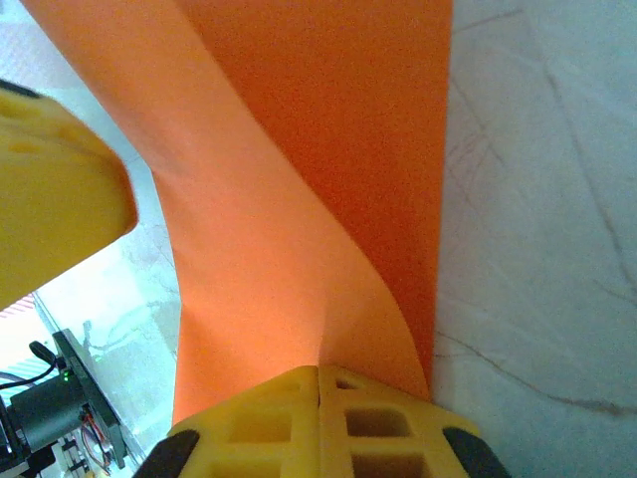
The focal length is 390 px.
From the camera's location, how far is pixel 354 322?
7.9 centimetres

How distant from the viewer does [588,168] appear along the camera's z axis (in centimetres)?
4.3

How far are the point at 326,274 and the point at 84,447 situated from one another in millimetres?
491

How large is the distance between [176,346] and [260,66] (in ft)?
0.436

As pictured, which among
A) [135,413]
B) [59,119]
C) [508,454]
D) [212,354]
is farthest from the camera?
[135,413]

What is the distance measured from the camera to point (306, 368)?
8.7 centimetres

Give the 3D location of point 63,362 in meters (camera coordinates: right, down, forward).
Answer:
(-0.300, 0.147, 0.464)

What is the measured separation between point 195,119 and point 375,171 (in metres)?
0.053

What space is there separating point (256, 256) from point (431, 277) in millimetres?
48

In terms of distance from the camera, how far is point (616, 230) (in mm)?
43

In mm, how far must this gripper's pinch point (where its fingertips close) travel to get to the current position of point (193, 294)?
60

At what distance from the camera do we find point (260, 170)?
0.277 ft

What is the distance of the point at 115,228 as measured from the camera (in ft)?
0.252

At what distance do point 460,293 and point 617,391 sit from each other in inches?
0.87

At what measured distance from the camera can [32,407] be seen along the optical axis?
39.1 cm

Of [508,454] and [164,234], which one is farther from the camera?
[164,234]

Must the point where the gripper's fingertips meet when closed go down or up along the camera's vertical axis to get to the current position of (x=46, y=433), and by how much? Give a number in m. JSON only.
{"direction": "down", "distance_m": 0.161}

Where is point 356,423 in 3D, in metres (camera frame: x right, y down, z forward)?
(0.008, 0.034, 0.072)

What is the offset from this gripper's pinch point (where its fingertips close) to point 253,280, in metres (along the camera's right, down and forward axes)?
(-0.017, -0.025, 0.009)

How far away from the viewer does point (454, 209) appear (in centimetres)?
5.7

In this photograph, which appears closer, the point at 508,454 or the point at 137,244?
the point at 508,454

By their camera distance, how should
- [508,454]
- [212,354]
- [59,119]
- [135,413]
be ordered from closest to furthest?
[508,454] < [59,119] < [212,354] < [135,413]

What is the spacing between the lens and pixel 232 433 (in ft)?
0.214

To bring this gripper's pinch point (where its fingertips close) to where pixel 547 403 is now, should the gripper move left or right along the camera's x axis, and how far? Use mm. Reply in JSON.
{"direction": "right", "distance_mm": 32}

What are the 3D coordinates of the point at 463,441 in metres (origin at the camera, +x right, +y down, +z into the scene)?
(0.023, 0.031, 0.059)

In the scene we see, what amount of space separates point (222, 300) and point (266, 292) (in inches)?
0.98

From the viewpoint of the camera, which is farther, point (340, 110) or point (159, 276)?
point (159, 276)
